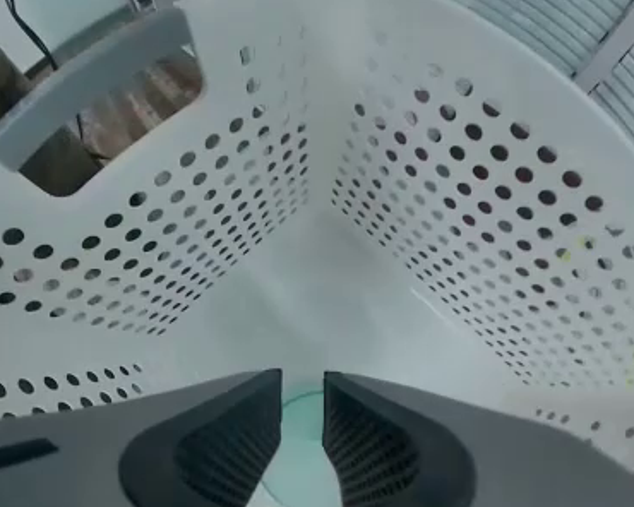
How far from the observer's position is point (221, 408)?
0.243ft

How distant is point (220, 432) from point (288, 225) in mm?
225

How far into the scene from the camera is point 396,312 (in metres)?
0.273

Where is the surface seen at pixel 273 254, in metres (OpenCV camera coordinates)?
(-0.047, 0.001, 0.274)

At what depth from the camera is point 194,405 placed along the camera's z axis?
0.240 ft

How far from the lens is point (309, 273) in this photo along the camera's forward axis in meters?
0.280

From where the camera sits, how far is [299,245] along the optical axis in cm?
28.2

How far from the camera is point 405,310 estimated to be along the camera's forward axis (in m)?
0.272

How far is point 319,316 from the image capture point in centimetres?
27.0

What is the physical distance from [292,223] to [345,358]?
0.512 ft

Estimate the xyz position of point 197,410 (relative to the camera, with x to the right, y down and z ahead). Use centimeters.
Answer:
(-3.8, 5.1, 7.2)

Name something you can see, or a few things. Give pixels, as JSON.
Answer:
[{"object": "white perforated plastic basket", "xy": [484, 213]}, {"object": "pale green translucent cup", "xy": [297, 454]}]

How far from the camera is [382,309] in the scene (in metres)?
0.274
